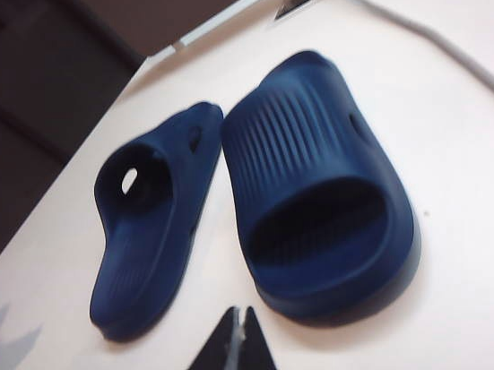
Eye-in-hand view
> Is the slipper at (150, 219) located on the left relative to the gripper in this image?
Yep.
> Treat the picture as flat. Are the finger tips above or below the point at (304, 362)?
Above.
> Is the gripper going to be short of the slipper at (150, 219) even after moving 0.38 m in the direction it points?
Nope.
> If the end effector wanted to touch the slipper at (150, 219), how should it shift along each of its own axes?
0.119 m to the left, 0.175 m down, 0.233 m forward.
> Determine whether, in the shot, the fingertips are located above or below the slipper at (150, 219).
Below.
